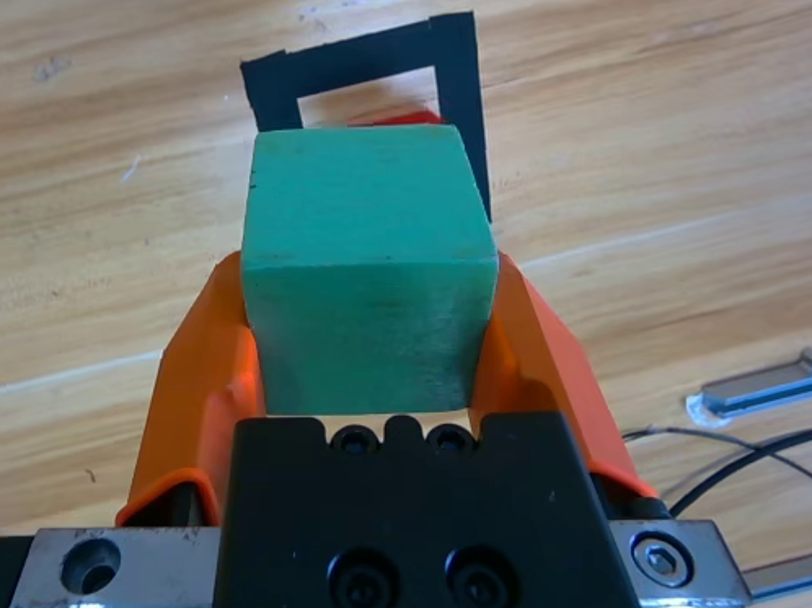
1. Give the depth of the teal-green cube relative to the camera. Answer in centimeters. Leave out the unit.
10.1
2. I'm wondering whether the teal-green cube is less wide than 2 cm.
no
